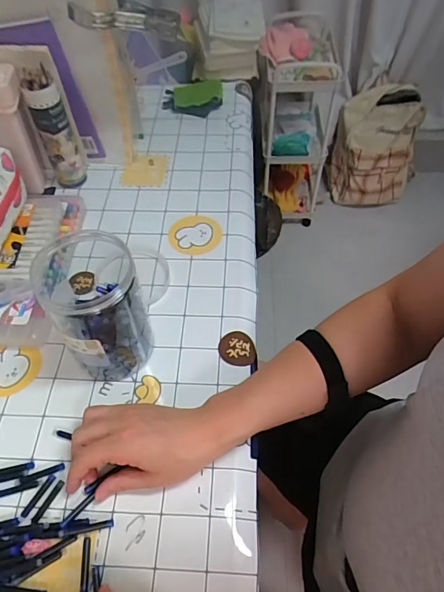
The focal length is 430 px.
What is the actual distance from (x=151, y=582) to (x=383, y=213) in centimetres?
171.7

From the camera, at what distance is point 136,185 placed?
762 mm

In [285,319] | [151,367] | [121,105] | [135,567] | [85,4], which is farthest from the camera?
[285,319]

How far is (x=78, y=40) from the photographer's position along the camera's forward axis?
0.624 metres

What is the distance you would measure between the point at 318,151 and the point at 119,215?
3.587 ft

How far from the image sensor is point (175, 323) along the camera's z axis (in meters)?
0.566

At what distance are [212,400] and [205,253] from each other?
0.258m

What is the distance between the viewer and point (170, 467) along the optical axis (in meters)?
0.401

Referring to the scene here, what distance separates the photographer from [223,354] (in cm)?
53.2

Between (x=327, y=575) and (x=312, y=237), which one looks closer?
(x=327, y=575)

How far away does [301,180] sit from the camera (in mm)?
1822

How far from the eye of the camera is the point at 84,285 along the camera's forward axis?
2.001 ft

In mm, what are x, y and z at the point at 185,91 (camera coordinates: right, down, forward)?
(-72, -396, 885)

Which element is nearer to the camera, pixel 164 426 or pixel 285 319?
pixel 164 426

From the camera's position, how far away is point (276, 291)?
1.826 meters

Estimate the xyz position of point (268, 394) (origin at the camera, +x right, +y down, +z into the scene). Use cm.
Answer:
(4.7, 10.0, 43.0)

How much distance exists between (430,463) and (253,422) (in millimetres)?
166

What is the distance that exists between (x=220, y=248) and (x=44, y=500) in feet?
1.299

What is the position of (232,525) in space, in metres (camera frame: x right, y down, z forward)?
(0.010, 0.228, 0.411)

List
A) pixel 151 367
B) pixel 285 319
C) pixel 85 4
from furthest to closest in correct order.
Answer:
pixel 285 319 → pixel 85 4 → pixel 151 367

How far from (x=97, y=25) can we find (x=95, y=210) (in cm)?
24.4

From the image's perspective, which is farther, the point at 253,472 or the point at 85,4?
the point at 85,4

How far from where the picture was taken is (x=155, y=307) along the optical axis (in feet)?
1.890
